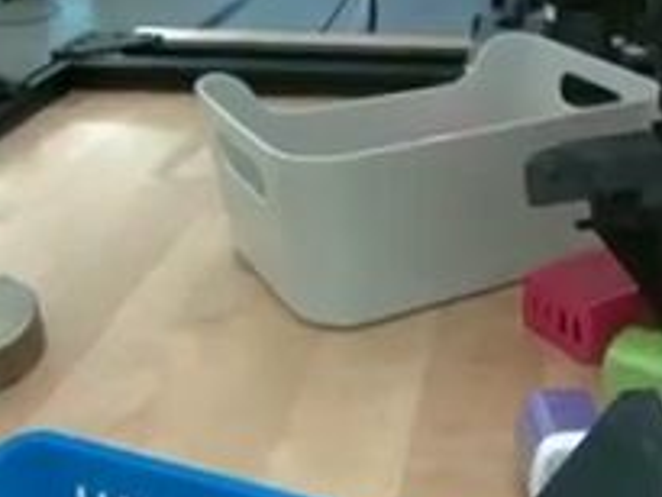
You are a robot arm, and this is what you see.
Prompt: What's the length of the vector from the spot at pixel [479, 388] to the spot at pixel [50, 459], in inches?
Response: 7.4 inches

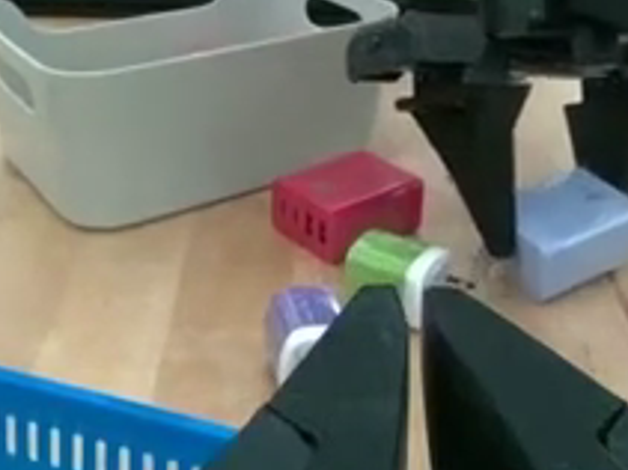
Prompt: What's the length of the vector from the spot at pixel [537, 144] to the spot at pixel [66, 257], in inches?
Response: 11.8 inches

